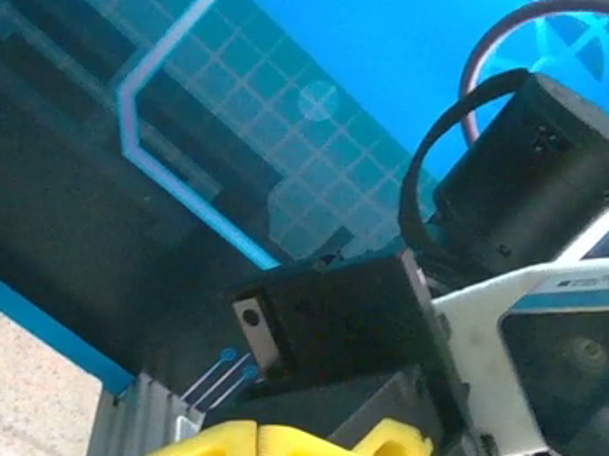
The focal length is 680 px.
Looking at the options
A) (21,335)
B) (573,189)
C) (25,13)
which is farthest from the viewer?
(21,335)

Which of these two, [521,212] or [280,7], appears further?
[280,7]

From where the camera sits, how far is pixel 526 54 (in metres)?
0.715

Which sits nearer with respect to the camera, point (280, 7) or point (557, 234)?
point (557, 234)

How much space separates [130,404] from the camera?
75.0 centimetres

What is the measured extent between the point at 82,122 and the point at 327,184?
26.8 cm

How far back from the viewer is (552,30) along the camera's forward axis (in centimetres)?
70.8

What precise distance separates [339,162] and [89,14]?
297 millimetres

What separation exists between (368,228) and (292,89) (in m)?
0.183

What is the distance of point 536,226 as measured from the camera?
236 millimetres

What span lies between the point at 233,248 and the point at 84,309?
18.7 centimetres

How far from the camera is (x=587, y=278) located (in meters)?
0.166

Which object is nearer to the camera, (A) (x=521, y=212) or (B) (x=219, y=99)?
(A) (x=521, y=212)

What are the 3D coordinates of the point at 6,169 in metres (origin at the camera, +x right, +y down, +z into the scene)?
(-0.315, -0.062, 0.686)

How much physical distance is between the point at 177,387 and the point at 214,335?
0.087 meters

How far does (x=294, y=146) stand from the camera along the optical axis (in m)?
0.719

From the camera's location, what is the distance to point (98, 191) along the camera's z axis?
709 mm

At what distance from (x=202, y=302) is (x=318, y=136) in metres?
0.234

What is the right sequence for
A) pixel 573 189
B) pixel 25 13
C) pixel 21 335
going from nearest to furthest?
pixel 573 189 < pixel 25 13 < pixel 21 335

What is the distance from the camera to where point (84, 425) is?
65.0 centimetres

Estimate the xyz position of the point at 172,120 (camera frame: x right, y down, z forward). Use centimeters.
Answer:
(-13.7, -11.2, 69.0)

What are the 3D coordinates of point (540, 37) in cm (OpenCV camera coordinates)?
(24.0, -19.6, 70.9)

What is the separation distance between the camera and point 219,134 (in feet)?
2.306
